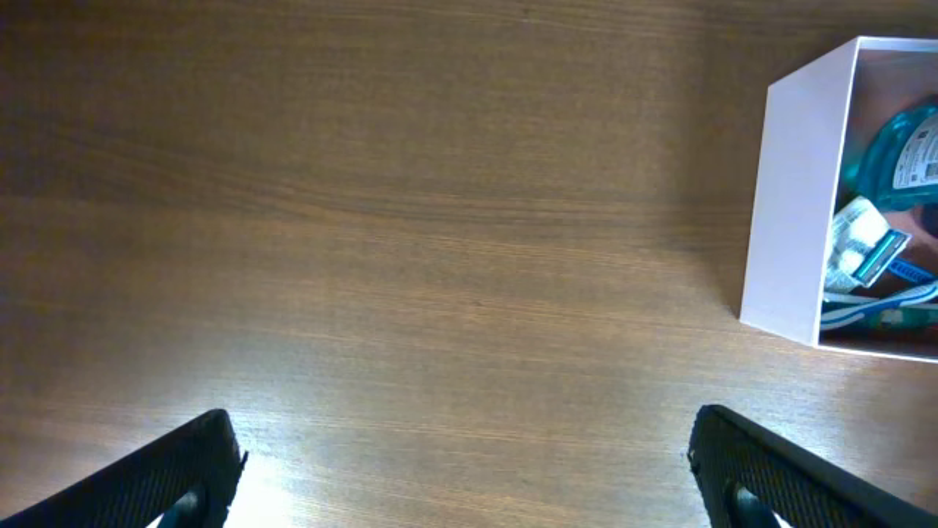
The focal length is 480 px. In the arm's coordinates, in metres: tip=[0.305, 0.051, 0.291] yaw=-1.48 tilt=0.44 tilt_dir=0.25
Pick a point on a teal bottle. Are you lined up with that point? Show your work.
Teal bottle: at (894, 176)
Spot straight below the gripper: (495, 297)
Error right in the picture ≈ 0.282 m
Error up in the picture ≈ 0.094 m
Picture right, in the arm's axes = (cos(yaw), sin(yaw)) = (cos(-1.48), sin(-1.48)) = (0.091, -0.996)
Picture up, in the arm's axes = (-sin(yaw), cos(yaw)) = (0.996, 0.091)
Move = error right × picture right + error up × picture up = 0.282 × (0.091, -0.996) + 0.094 × (0.996, 0.091) = (0.119, -0.272) m
Target = tip + move = (0.305, 0.051) + (0.119, -0.272) = (0.424, -0.221) m
Distance to move = √(0.119² + (-0.272)²) = 0.297 m
Lined up (within 0.02 m)? 0.297 ≥ 0.02, so no
